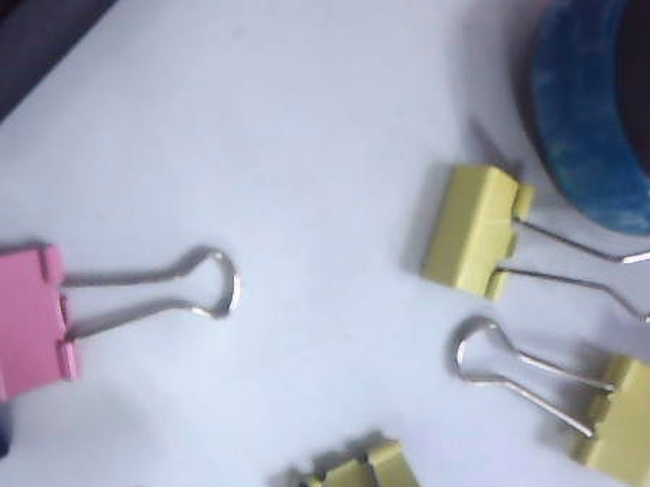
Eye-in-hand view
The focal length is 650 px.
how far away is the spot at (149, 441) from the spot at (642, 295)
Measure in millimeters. 110 mm
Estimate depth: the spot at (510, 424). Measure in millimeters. Roughly 144 mm from the viewpoint.
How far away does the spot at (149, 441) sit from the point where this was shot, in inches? Close to 5.0 in.
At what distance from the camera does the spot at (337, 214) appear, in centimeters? Roughly 13.2 cm.
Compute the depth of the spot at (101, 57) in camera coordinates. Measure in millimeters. About 119 mm.
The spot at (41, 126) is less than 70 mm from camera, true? Nope
